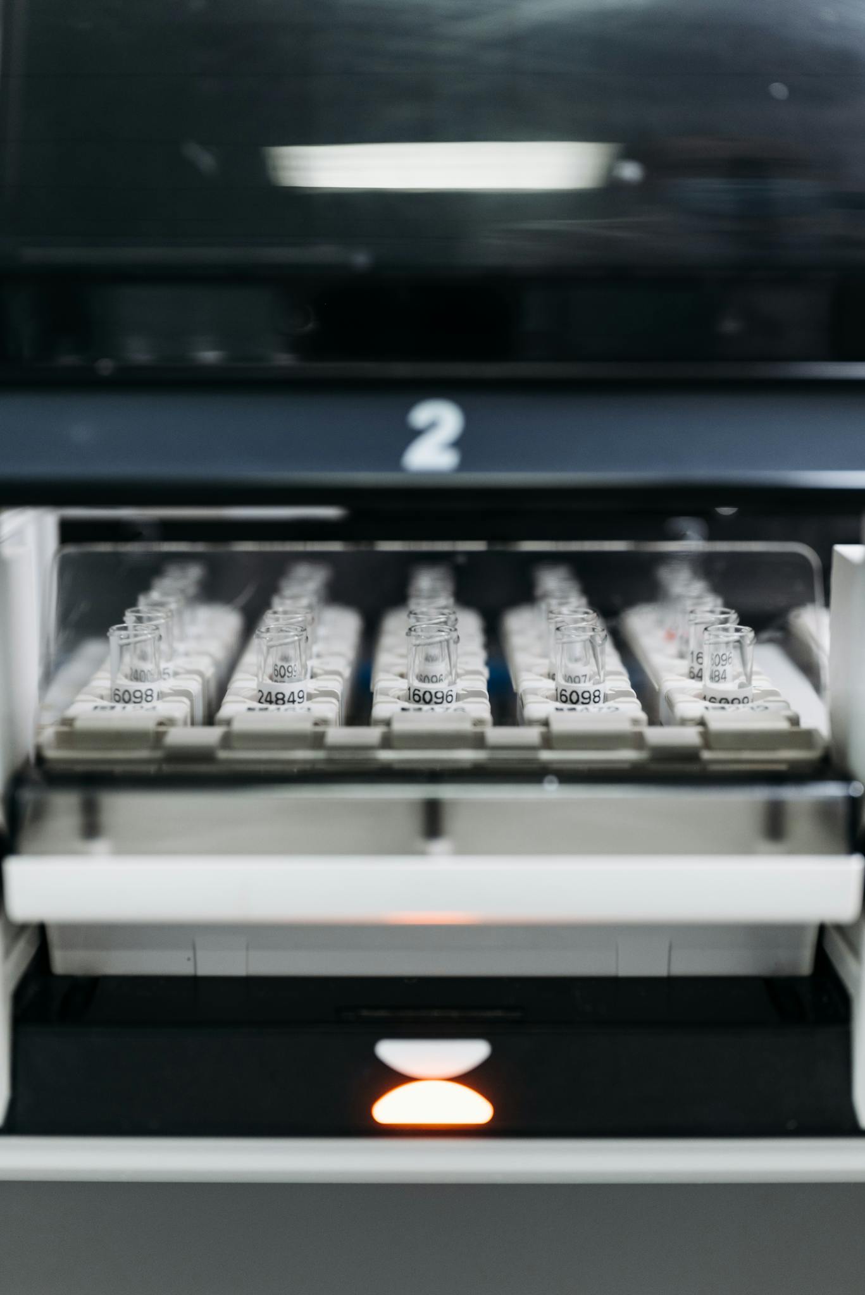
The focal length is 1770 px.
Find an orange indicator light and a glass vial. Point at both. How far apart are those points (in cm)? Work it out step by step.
Orange indicator light: pixel (432, 1104), depth ≈ 43.1 cm
Glass vial: pixel (432, 663), depth ≈ 46.7 cm
Offset across the image ≈ 10.8 cm
Depth offset = 46.7 - 43.1 = 3.6 cm
Distance = √(offset across the image² + depth offset²) = √(10.8² + 3.6²) = 11.4 cm
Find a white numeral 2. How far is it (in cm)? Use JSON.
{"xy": [435, 437], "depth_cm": 40.9}
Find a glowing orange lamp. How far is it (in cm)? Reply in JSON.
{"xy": [432, 1083], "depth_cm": 43.0}
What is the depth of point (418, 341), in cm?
41.5
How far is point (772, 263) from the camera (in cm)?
41.6
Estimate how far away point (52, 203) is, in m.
0.422
